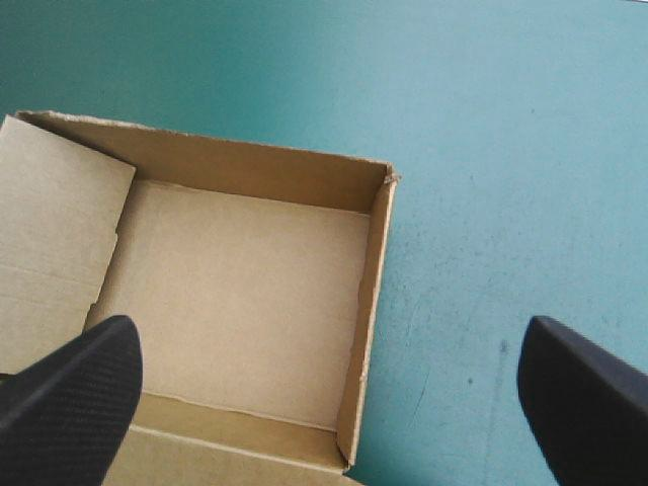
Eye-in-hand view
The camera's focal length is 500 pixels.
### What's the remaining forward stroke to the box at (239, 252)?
around 0.287 m

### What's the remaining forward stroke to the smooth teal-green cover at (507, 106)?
around 0.361 m

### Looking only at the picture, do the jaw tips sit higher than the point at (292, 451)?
yes

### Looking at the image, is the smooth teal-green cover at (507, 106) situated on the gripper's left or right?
right

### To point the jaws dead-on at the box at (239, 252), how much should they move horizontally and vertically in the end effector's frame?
left: 0.074 m, down: 0.105 m

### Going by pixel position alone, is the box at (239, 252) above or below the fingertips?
above

